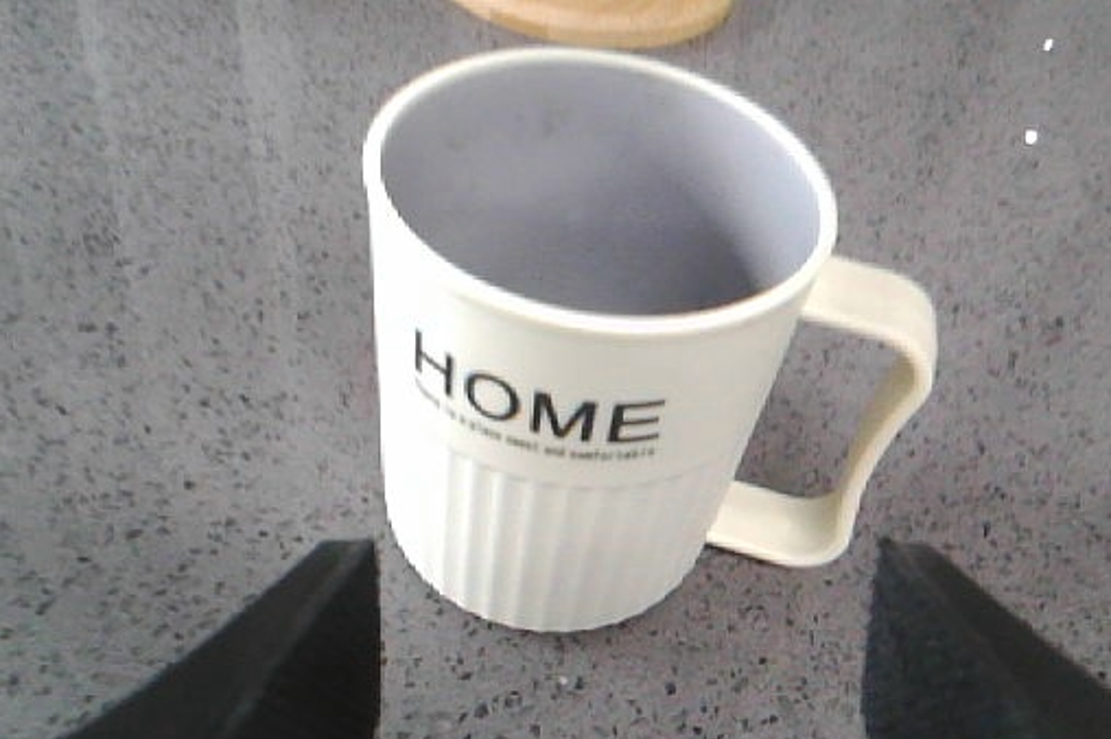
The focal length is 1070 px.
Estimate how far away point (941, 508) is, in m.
0.275
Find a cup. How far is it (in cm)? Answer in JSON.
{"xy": [589, 364], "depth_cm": 16.7}
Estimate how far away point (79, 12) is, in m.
0.372
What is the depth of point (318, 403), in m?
0.269
